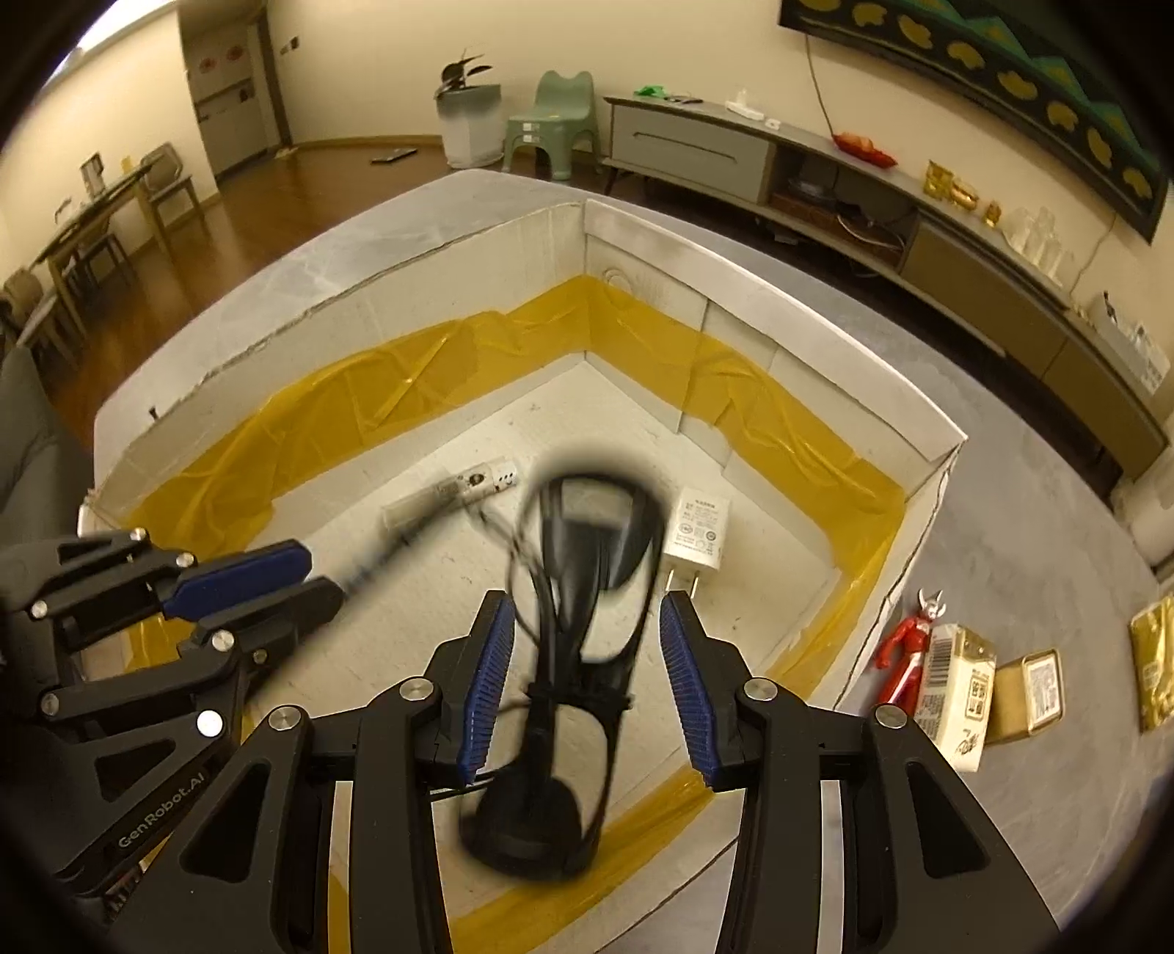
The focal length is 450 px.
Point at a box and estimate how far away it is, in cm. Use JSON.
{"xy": [943, 693], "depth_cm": 14.4}
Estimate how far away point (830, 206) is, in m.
1.071
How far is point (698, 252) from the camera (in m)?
0.174
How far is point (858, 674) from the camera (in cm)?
8.4
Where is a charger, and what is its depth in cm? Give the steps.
Location: (695, 541)
Edge pixels: (685, 578), (708, 493)
Size in the image = √((708 − 685)² + (578 − 493)²) = 88 px
Actual size ≈ 4.3 cm
Distance = focal length × actual size ÷ size in the image = 450 × 4.3 ÷ 88 = 22.0 cm
